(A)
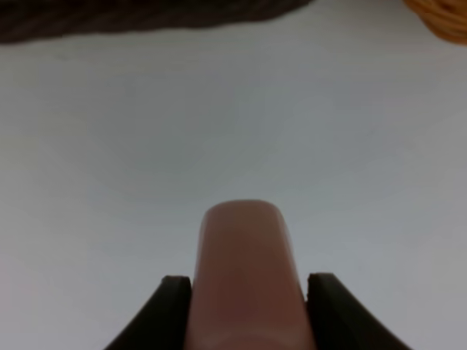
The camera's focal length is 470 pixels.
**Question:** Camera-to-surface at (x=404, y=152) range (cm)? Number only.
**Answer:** 24.6

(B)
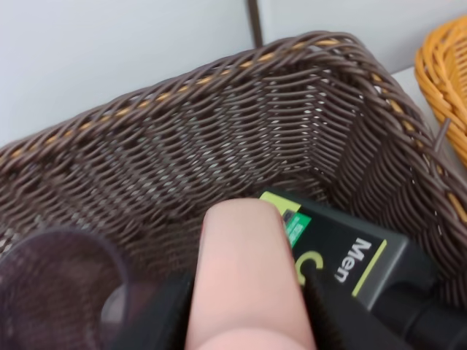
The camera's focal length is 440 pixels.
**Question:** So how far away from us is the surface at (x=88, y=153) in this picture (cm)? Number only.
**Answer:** 33.6

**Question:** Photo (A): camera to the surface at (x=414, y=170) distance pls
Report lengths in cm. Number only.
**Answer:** 24.8

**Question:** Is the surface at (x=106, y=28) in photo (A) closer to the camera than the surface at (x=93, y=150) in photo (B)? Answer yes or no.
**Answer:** Yes

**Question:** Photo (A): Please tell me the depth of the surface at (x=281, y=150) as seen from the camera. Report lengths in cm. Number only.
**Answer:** 23.6

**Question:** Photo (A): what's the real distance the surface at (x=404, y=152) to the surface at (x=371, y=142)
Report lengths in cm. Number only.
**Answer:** 1.9

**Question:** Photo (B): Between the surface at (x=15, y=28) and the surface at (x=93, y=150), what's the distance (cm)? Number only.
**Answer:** 12.2

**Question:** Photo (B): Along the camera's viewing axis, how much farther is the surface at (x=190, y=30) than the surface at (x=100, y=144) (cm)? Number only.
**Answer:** 6.2

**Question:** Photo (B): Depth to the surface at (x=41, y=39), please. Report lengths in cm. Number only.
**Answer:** 36.8

